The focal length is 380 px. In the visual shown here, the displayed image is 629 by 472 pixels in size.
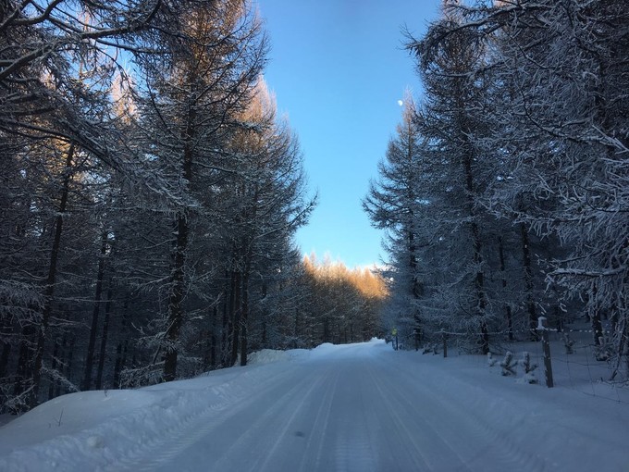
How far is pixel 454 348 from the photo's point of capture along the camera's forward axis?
16.0 metres

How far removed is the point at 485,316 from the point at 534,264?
6624mm

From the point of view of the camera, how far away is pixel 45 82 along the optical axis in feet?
18.8

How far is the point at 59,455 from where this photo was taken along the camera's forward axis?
161 inches

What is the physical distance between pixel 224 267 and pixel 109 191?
20.1 ft

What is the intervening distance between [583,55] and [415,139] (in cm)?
1398

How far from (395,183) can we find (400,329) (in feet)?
28.0

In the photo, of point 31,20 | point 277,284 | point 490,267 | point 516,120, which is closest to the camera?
point 31,20

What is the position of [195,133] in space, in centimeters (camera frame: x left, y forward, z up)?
(362, 1158, 311)

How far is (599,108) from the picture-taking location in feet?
22.3

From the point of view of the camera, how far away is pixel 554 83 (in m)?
6.91

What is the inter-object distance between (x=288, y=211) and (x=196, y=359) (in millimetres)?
7716

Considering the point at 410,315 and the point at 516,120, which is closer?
the point at 516,120

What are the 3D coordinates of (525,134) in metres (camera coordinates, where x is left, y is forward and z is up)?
(-3.87, 6.96, 1.86)

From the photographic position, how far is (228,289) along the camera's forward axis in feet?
71.9

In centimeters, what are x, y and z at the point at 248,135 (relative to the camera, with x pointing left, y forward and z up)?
(272, 1565, 413)

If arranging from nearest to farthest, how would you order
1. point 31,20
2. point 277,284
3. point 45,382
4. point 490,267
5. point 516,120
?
point 31,20 < point 516,120 < point 490,267 < point 45,382 < point 277,284

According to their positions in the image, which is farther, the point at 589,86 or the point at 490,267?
the point at 490,267

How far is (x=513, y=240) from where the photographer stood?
17516 millimetres

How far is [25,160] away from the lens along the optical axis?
26.8 ft

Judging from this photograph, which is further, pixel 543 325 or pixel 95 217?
pixel 95 217

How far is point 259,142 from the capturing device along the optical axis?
653 inches

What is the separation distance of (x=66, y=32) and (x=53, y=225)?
29.7 ft
